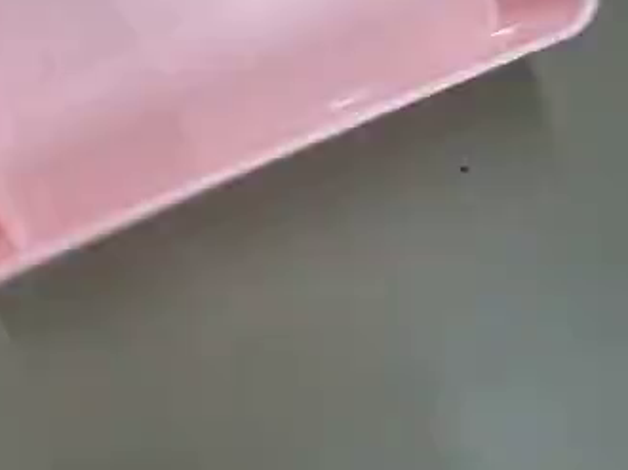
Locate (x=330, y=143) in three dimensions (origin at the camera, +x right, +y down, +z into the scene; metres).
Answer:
(0.008, -0.049, 0.413)

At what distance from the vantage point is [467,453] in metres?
0.45

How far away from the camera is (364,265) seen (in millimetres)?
425

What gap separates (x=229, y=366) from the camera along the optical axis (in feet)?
1.43

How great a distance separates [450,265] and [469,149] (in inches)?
2.53

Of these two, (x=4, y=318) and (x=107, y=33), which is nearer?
(x=107, y=33)

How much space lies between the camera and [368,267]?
425mm

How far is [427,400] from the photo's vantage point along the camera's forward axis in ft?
1.45

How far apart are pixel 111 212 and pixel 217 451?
0.16 m

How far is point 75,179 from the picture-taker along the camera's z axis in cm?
41.2

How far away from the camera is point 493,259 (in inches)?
16.77

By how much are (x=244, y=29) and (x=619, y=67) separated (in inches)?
7.64

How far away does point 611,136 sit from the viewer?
41.5 cm

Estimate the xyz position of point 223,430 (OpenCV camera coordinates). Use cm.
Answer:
(-5.5, 12.0, 44.2)

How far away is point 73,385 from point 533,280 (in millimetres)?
276

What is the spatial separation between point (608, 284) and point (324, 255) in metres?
0.15

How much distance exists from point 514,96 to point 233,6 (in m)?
0.16

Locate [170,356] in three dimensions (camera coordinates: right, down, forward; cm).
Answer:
(-8.6, 7.3, 43.3)

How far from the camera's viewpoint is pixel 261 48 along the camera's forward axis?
0.40 metres

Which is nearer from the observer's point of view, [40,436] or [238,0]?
[238,0]
